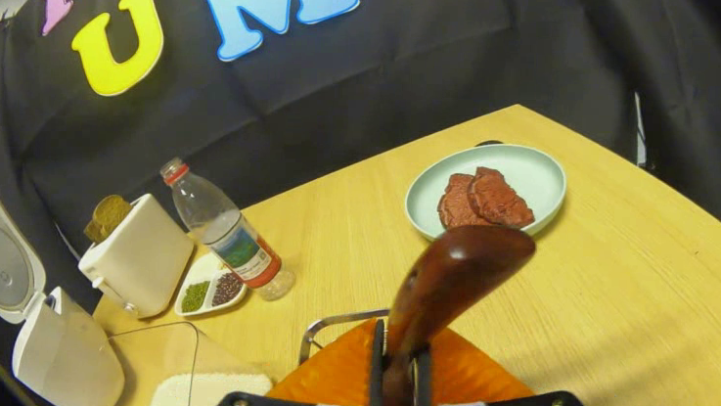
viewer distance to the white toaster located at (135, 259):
42.8 centimeters.
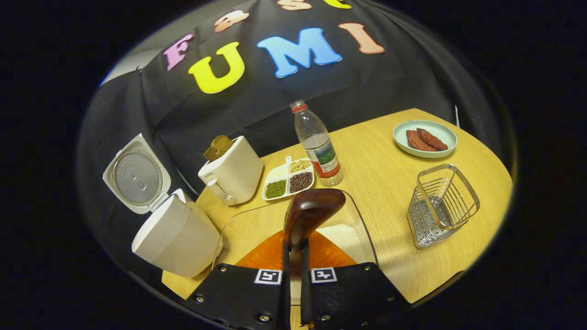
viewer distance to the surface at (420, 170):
24.9 centimeters.
